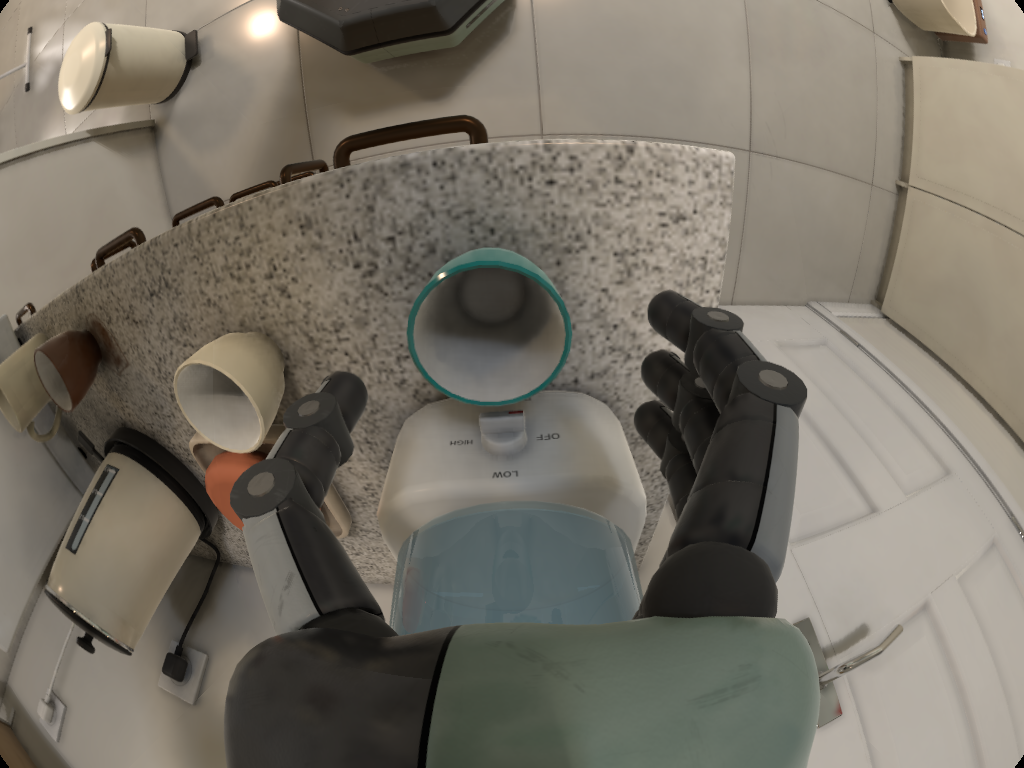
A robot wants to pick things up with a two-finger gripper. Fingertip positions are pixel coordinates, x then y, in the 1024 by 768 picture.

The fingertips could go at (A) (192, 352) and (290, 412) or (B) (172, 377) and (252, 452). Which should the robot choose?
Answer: A

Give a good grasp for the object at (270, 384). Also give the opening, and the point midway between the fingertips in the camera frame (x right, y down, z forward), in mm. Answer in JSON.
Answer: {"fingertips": [[194, 335], [286, 426]], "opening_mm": 90, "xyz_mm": [-180, -1, 207]}

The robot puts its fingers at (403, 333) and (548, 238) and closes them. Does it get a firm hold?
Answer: Yes

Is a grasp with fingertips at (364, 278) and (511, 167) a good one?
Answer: No

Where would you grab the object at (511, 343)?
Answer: [[413, 289], [569, 297]]

